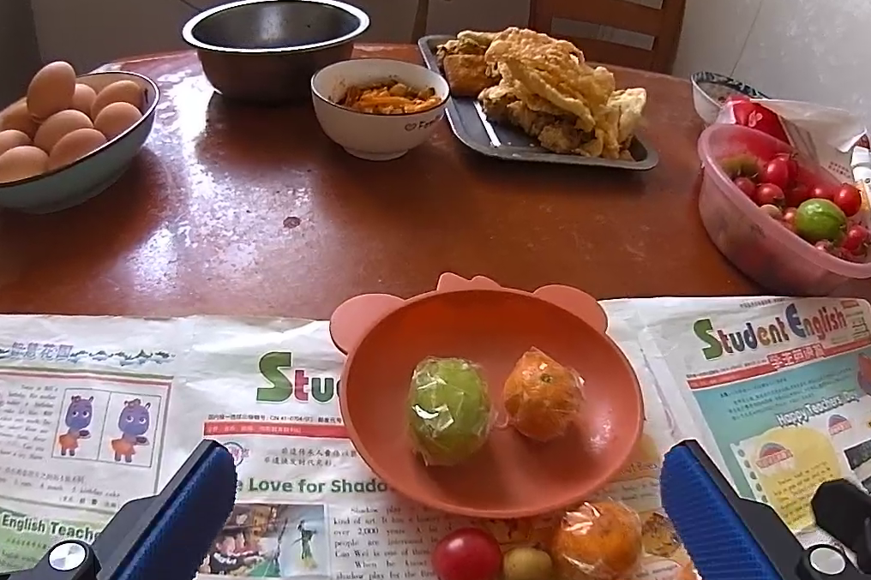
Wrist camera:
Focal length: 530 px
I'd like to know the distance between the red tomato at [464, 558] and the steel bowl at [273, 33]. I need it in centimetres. Around 53.6 centimetres.
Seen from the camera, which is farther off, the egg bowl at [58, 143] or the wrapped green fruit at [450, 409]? The egg bowl is farther.
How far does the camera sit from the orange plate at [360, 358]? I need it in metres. I'd estimate 0.257 metres.
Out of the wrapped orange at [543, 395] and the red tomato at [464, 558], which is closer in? Closer: the red tomato
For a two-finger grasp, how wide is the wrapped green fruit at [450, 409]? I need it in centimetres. Approximately 3.6 centimetres.
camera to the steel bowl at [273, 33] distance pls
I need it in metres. 0.500 metres.
